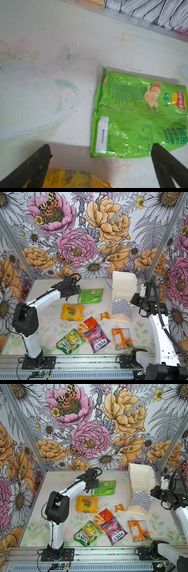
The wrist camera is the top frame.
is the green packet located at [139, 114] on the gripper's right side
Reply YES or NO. YES.
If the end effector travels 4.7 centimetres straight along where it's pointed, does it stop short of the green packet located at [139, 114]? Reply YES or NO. YES.
